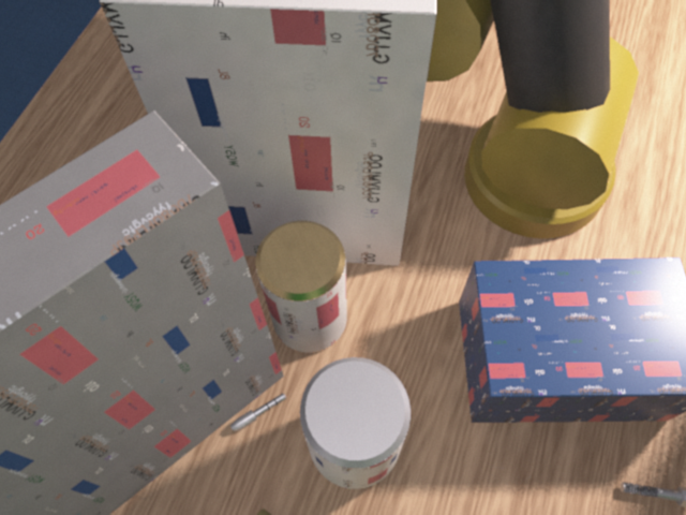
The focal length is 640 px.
From the viewpoint of this photo, the bolt at 676,496 is 490 mm away.
From the viewpoint of this photo, the can at 303,284 is 451 mm away.
From the viewpoint of this photo, the plug at 256,413 is 524 mm away.
From the viewpoint of this photo, the spot at pixel 611,302 is 485 mm away.
From the viewpoint of this photo, the spot at pixel 251,195 is 503 mm away.
